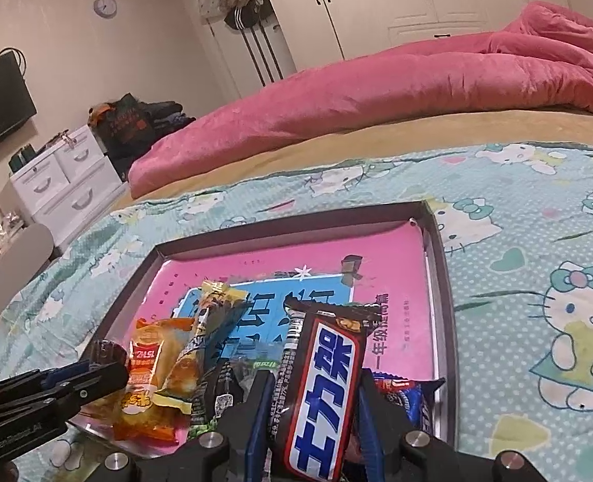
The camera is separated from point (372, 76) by 565 mm.
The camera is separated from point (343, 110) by 556 mm.
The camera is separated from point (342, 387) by 96 mm.
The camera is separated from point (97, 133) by 1655 mm.
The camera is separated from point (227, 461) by 66 mm.
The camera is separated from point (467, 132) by 423 mm.
